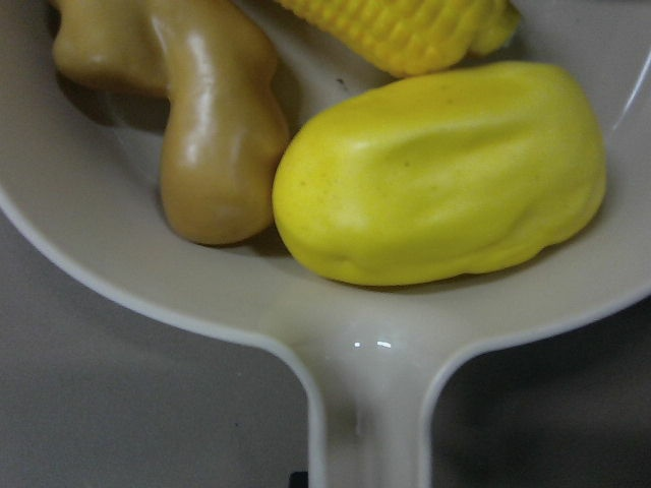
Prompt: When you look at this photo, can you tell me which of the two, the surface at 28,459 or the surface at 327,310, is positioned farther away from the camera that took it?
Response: surface at 28,459

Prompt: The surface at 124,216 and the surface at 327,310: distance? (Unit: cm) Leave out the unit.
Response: 7.1

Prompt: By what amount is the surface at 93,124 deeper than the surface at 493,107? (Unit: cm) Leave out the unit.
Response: 3.1

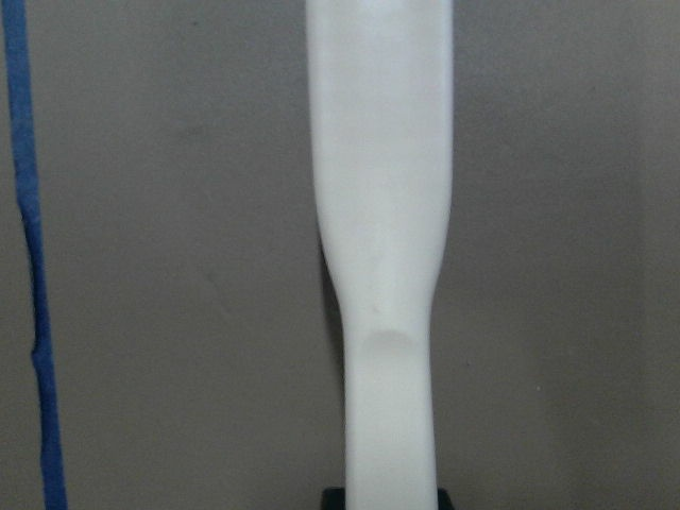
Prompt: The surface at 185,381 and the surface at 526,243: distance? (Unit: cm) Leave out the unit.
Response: 14.3

